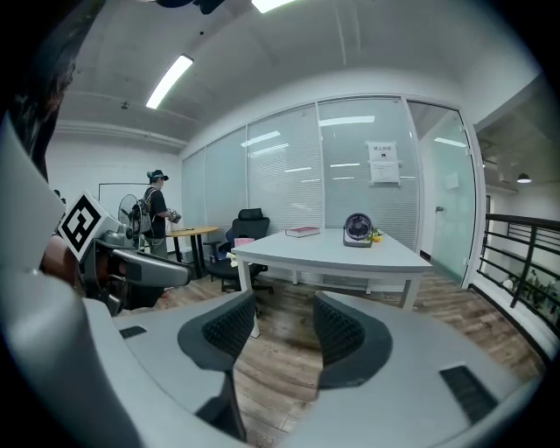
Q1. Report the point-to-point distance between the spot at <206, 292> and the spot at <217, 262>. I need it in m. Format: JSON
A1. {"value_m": 0.56}

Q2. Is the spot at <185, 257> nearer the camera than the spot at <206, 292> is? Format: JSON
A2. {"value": false}

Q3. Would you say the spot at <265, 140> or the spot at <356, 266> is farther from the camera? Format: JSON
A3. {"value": "spot at <265, 140>"}

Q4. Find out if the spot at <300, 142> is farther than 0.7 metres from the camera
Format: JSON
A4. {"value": true}

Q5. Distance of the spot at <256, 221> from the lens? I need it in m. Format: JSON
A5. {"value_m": 1.76}

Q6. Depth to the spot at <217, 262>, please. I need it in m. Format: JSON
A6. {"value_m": 1.36}

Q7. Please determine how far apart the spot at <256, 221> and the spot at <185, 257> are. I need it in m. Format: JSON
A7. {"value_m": 1.73}

